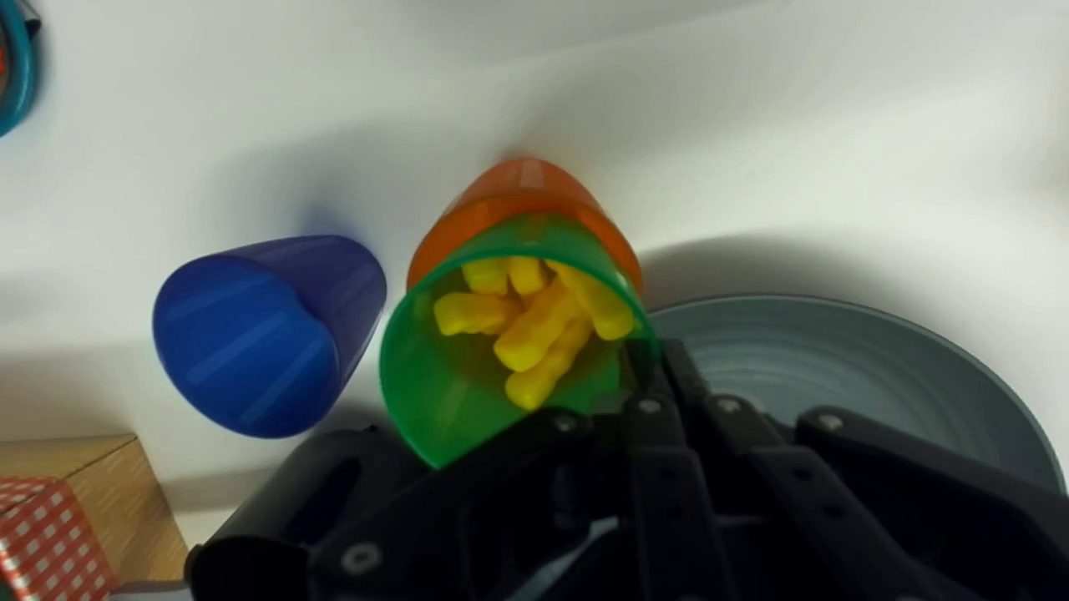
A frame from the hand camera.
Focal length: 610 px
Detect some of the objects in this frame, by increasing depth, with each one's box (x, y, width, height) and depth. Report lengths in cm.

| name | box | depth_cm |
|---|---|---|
| yellow gummy candy | [494, 278, 86, 93] | 18.5 |
| yellow gummy candy | [433, 292, 88, 44] | 18.7 |
| yellow gummy candy | [462, 258, 47, 38] | 18.9 |
| yellow gummy candy | [505, 316, 87, 95] | 18.9 |
| yellow gummy candy | [508, 256, 41, 40] | 19.3 |
| teal plastic object | [651, 295, 414, 198] | 27.4 |
| blue plastic cup | [153, 235, 233, 203] | 29.7 |
| red checkered cardboard box | [0, 436, 186, 165] | 32.4 |

